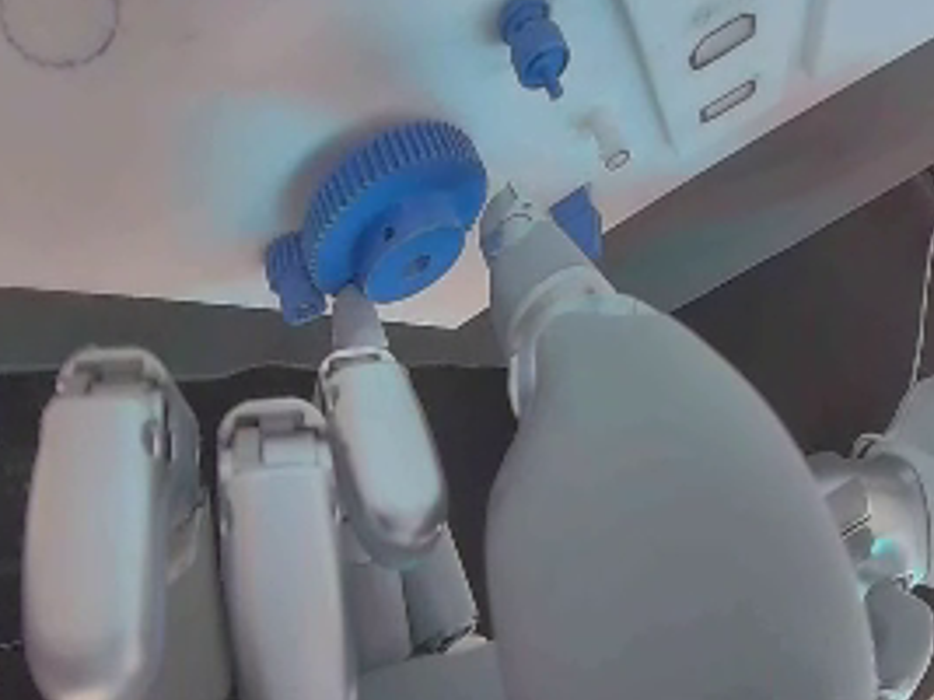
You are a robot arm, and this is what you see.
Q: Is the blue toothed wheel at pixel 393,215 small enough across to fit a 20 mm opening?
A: No
